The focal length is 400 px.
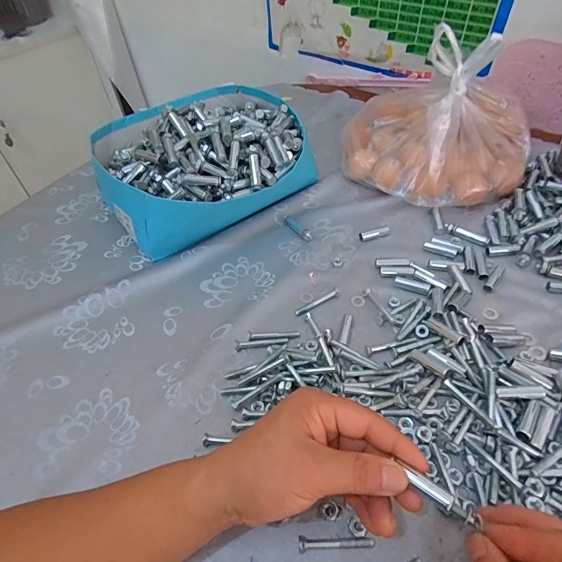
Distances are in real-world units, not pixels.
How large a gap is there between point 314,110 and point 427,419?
60.7 centimetres

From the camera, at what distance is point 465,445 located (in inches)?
13.22

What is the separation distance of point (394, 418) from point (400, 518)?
7.9cm

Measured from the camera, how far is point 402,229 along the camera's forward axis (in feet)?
1.733

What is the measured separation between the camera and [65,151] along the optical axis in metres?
1.226

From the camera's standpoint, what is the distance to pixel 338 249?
0.509 metres

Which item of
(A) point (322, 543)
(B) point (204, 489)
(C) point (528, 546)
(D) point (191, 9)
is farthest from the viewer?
(D) point (191, 9)

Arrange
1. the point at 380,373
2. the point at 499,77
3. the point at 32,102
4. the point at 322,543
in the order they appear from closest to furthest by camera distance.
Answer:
the point at 322,543
the point at 380,373
the point at 499,77
the point at 32,102

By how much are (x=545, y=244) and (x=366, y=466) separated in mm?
380

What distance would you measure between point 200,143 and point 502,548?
470mm

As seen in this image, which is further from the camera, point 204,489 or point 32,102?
point 32,102

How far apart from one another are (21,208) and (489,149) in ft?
2.239

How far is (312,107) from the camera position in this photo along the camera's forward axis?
2.495ft

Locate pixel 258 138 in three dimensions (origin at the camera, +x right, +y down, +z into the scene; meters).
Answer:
(-0.027, -0.177, 0.493)

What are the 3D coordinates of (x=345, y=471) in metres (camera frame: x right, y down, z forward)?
(0.040, 0.116, 0.241)

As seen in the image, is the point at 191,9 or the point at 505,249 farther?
the point at 191,9

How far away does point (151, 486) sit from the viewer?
26.5cm

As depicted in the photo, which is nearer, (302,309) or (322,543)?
(322,543)

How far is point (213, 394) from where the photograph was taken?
386mm

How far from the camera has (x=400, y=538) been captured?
299 mm

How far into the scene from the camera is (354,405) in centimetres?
26.7

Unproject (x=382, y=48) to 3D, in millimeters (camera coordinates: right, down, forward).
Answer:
(191, -438, 746)

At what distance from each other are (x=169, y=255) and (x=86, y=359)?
0.522 feet
